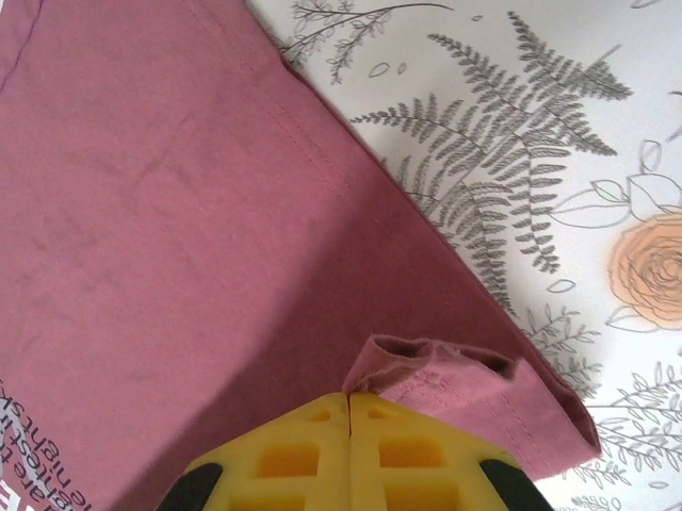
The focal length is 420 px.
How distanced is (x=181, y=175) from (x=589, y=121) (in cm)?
17.9

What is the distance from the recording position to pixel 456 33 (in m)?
0.153

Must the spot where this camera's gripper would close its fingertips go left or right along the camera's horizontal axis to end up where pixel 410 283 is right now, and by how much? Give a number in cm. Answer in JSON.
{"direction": "right", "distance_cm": 2.7}

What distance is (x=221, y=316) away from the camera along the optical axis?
0.704 ft

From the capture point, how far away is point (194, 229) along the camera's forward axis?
0.693 feet

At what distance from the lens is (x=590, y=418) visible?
0.154m

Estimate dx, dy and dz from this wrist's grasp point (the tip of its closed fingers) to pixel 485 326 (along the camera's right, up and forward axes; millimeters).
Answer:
(55, 7, 72)

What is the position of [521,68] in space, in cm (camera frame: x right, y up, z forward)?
(6.3, 6.7, 14.7)

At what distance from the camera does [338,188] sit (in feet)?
0.590

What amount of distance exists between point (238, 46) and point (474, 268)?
14.1 centimetres

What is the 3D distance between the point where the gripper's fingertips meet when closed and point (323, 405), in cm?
1.2

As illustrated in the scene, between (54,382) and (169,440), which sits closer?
(169,440)

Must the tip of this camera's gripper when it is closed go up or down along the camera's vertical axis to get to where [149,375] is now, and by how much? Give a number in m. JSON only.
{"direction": "down", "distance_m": 0.035}

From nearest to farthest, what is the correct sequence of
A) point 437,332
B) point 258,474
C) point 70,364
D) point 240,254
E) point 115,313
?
point 258,474
point 437,332
point 240,254
point 115,313
point 70,364

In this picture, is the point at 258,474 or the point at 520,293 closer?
the point at 258,474

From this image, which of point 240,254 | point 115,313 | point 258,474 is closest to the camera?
point 258,474

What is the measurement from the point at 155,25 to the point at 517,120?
0.566 feet

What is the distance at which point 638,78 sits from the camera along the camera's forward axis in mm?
136

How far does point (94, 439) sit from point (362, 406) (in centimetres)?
26.7

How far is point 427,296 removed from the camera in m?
0.172

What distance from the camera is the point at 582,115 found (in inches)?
5.64

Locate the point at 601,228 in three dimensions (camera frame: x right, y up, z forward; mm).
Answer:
(92, 10, 147)

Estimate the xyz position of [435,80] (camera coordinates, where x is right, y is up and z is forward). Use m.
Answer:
(0.035, 0.067, 0.158)

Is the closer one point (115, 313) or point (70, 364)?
point (115, 313)

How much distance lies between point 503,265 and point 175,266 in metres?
0.163

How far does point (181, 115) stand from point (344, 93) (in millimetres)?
85

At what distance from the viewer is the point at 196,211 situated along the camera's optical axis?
0.209 m
